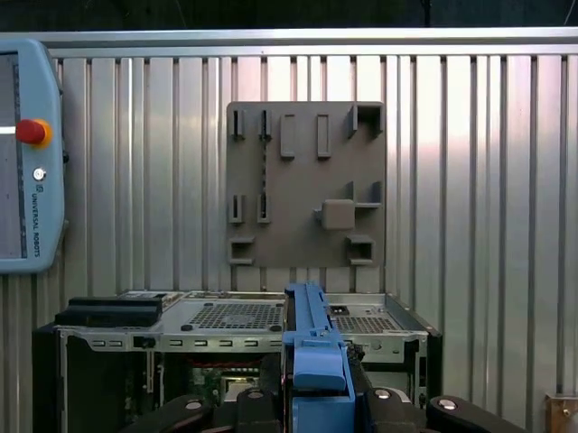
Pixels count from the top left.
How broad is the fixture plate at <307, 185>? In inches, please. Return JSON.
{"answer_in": 7.9}

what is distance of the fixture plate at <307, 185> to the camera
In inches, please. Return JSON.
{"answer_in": 18.3}

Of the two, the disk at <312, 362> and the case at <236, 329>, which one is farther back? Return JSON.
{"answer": "case"}

